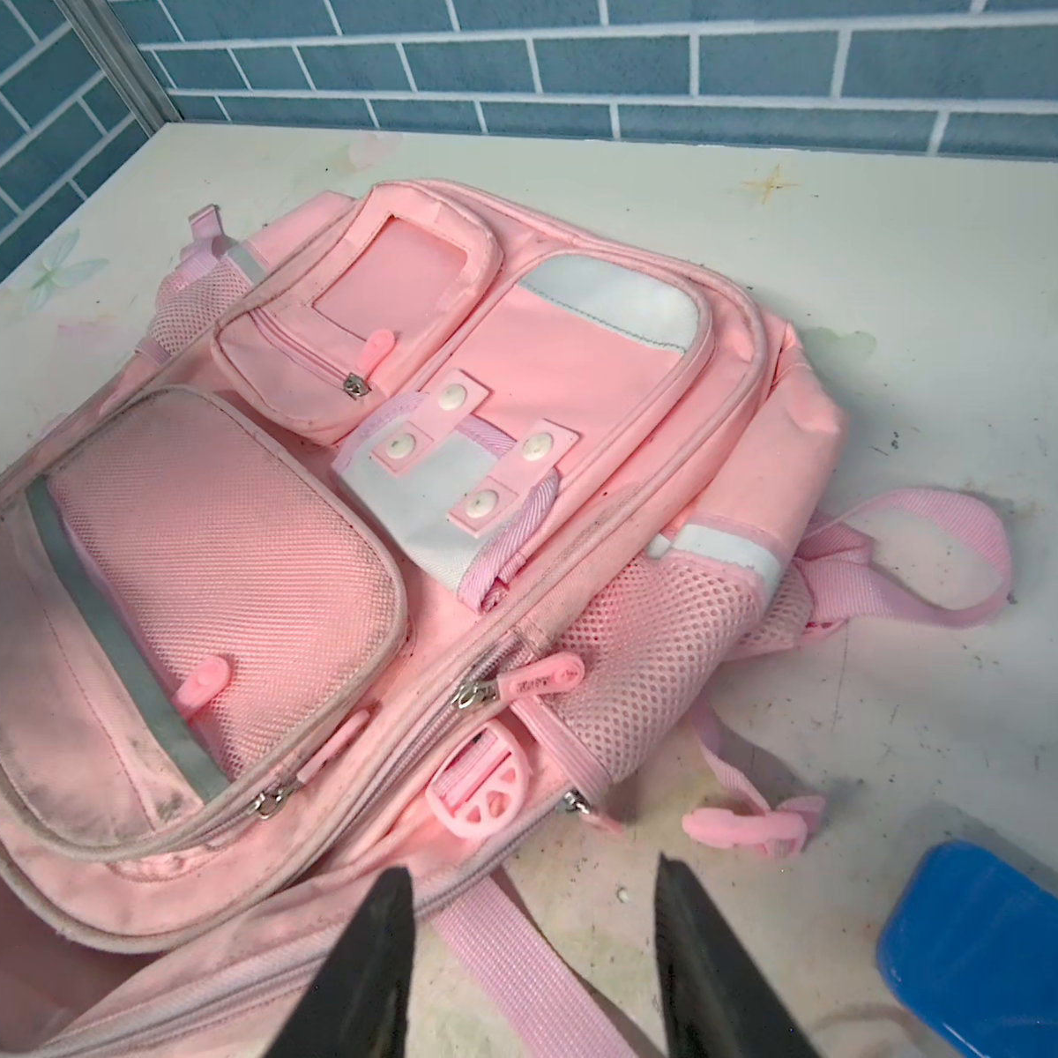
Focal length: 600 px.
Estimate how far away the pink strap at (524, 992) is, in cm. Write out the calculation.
True span ≈ 2.7 cm
Endpoints: (501, 1011), (564, 962)
Apparent span = √((564 - 501)² + (1011 - 962)²) = 80 px
Depth = focal length · true span / apparent span = 600 · 2.7 / 80 = 20.2 cm
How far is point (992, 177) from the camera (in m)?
0.332
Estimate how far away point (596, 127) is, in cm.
47.2
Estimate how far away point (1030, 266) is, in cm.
29.9
